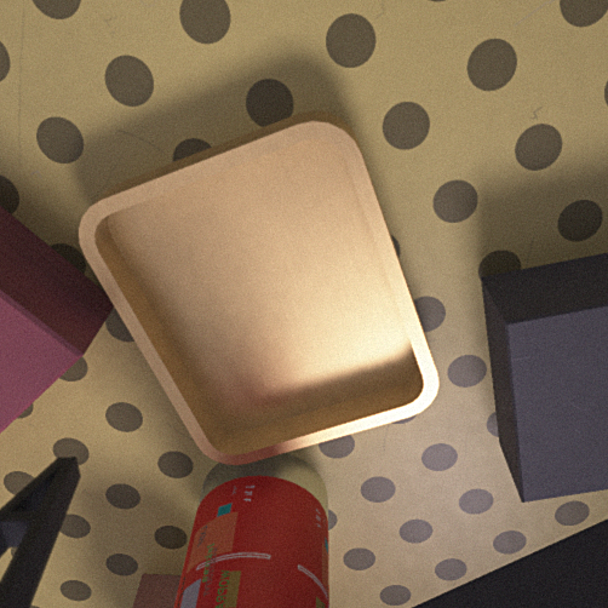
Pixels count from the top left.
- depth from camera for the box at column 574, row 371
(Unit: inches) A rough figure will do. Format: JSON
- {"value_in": 8}
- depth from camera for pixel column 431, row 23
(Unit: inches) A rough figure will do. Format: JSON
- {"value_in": 7}
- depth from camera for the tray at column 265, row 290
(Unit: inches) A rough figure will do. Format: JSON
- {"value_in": 8}
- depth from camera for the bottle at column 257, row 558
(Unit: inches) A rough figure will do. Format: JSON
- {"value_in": 8}
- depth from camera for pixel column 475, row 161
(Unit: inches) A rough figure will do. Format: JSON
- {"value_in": 8}
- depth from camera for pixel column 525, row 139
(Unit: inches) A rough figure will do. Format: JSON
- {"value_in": 8}
